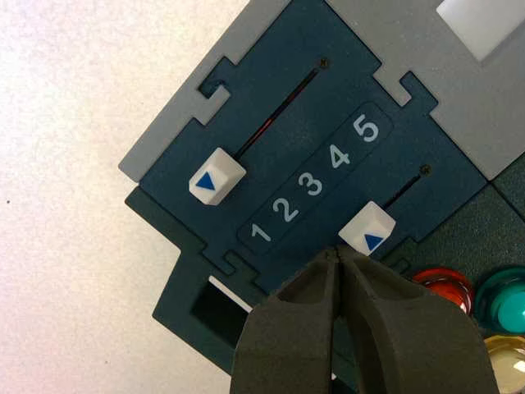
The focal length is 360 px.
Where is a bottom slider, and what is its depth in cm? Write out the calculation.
Location: (367, 229)
Edge pixels: (351, 246), (386, 213)
Size in pixels = sqrt((386 - 351)^2 + (246 - 213)^2) = 48 px
True size: about 1.9 cm
Distance = focal length * true size / size in pixels = 360 * 1.9 / 48 = 14.2 cm
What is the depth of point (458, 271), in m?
0.151
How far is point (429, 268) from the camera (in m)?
0.150
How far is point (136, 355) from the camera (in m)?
0.275
